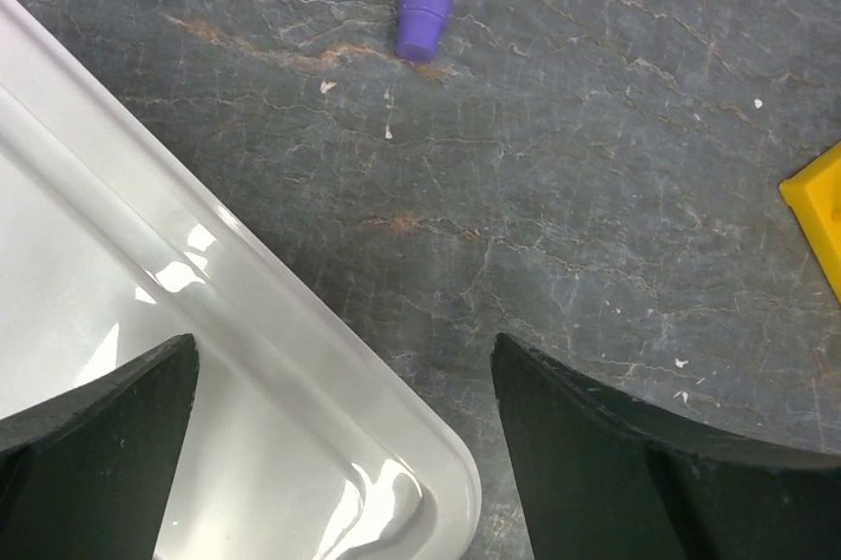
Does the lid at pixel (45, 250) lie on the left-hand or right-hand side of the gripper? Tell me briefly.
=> The answer is left.
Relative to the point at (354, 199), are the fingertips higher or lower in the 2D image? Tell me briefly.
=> The fingertips are lower in the 2D image.
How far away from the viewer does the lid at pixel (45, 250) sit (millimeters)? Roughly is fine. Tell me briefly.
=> That's 163 millimetres.
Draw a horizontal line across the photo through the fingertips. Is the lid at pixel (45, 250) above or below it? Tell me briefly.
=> The lid at pixel (45, 250) appears above the fingertips in the photo.
